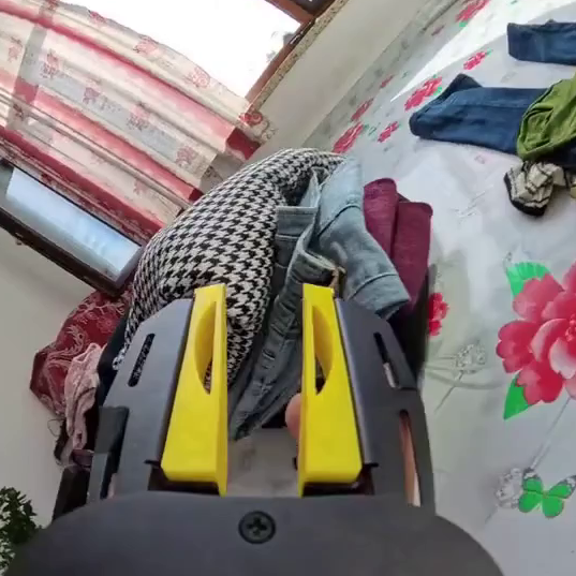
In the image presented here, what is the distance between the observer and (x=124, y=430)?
62 mm

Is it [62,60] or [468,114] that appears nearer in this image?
[468,114]

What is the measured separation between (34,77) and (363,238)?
1.658m

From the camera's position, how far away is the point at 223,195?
9.15 inches

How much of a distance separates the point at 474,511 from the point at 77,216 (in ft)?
6.297

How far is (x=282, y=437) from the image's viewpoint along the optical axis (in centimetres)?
37.9

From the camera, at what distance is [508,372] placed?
0.204m

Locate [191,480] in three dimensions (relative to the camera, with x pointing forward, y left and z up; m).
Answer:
(0.056, 0.020, -0.042)

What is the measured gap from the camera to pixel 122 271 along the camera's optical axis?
139.4 cm

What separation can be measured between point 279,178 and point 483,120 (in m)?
0.361

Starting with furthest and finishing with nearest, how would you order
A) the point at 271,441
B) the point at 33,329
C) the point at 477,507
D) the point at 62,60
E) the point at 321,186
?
the point at 33,329 > the point at 62,60 > the point at 271,441 > the point at 321,186 > the point at 477,507

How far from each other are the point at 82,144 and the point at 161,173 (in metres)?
0.432

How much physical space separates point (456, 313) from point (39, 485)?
1.623 meters

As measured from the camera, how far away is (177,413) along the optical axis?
0.220ft

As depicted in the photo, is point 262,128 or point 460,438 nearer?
point 460,438

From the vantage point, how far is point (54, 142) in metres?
1.102

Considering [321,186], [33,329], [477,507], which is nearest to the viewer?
[477,507]

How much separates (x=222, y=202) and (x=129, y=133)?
1.253 meters

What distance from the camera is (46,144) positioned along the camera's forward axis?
1.101m

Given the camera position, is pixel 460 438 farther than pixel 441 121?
No

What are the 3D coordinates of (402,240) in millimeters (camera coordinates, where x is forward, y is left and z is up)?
(301, -118, 48)

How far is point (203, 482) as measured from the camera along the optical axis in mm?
57

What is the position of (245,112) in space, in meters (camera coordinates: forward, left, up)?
(1.071, 0.151, 0.689)
